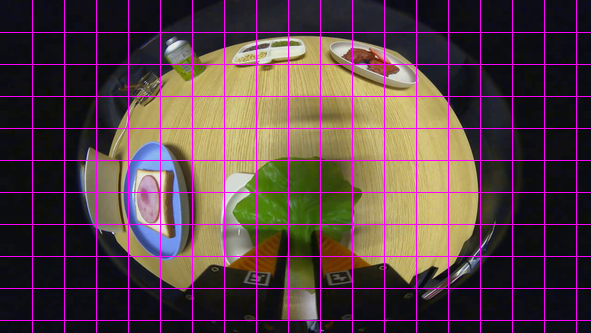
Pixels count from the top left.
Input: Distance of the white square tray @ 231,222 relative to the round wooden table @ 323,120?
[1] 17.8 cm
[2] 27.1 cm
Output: 1
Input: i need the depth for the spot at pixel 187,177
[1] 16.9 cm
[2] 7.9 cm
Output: 1
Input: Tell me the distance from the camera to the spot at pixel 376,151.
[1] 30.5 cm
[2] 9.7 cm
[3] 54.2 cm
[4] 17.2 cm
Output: 4
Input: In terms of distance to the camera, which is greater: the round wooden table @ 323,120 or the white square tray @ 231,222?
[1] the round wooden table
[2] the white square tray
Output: 1
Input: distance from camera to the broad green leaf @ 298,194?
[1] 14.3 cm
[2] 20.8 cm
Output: 1
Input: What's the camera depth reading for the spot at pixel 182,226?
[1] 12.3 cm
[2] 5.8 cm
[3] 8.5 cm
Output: 1
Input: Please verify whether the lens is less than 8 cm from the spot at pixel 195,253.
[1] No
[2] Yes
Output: 1
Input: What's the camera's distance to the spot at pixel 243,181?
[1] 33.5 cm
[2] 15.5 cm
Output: 2
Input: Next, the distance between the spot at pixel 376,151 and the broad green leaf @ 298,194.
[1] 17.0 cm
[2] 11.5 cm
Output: 2
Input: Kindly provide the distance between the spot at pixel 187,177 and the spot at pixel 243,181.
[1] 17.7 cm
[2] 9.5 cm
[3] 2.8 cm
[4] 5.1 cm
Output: 2
